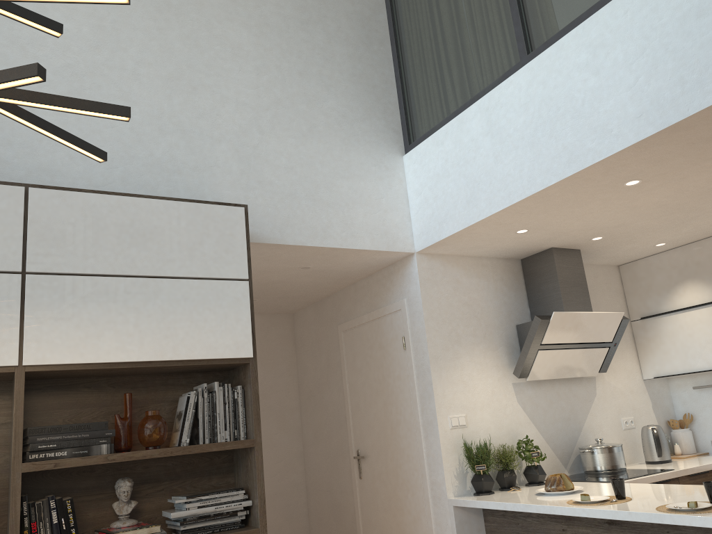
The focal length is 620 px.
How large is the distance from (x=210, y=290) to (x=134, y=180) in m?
0.81

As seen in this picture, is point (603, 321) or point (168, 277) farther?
point (603, 321)

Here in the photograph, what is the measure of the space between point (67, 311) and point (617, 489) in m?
2.68

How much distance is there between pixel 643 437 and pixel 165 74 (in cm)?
409

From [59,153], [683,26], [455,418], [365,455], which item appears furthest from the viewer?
[365,455]

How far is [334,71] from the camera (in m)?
4.19

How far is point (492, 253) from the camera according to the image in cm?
433

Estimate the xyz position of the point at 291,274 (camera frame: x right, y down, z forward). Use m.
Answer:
(-0.45, 0.05, 4.33)

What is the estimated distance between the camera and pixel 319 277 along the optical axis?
4488mm

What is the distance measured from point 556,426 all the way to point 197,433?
260cm

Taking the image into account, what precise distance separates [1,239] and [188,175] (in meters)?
1.10

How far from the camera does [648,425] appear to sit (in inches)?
179

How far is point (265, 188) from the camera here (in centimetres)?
367

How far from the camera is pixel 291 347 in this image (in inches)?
223

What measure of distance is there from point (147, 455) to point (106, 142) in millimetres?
1646

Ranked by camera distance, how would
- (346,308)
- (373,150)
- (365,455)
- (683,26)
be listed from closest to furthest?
1. (683,26)
2. (373,150)
3. (365,455)
4. (346,308)

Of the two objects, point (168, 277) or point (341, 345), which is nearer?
point (168, 277)

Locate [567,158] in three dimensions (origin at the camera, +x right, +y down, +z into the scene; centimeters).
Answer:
(104, -54, 304)

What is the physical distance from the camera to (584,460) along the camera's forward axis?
4.20 meters

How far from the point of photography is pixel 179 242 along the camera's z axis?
9.71ft

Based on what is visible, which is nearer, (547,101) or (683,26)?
(683,26)

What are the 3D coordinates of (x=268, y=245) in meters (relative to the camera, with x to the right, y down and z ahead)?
(-0.51, -0.12, 3.63)

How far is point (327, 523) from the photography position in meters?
5.02
